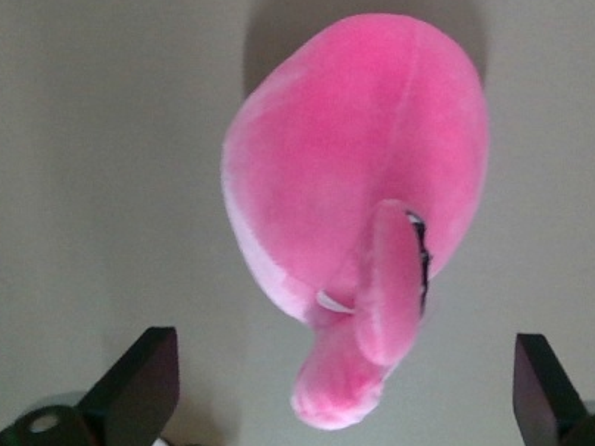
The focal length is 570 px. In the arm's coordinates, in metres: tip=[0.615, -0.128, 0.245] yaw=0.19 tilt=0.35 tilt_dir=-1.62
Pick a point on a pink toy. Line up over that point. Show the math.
Pink toy: at (354, 159)
Where the gripper would land: (366, 262)
Error right in the image ≈ -0.009 m
Error up in the image ≈ 0.021 m
Image right, in the arm's axes = (cos(yaw), sin(yaw)) = (cos(0.19), sin(0.19)) = (0.982, 0.189)
Image up, in the arm's axes = (-sin(yaw), cos(yaw)) = (-0.189, 0.982)
Move = error right × image right + error up × image up = -0.009 × (0.982, 0.189) + 0.021 × (-0.189, 0.982) = (-0.013, 0.019) m
Target = tip + move = (0.615, -0.128) + (-0.013, 0.019) = (0.602, -0.109) m
Distance to move = √((-0.013)² + 0.019²) = 0.023 m
Lined up already (within 0.02 m)? 0.023 ≥ 0.02, so no
